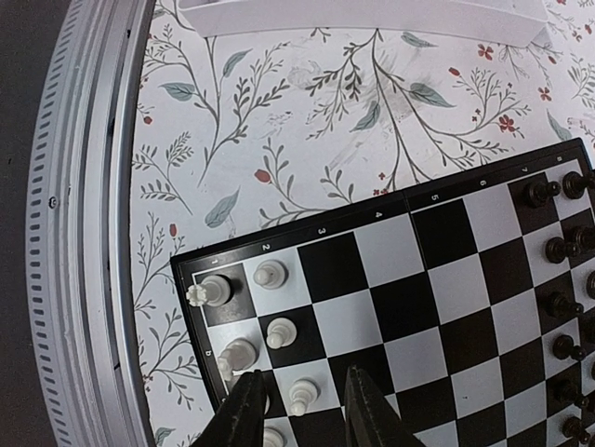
gripper advance to level with the cream-white pawn: 3.8 cm
claw tip to the small black-and-white chequered chessboard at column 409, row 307 distance: 8.7 cm
Up/down to aim the jaws at the cream-white pawn (camera frame): down
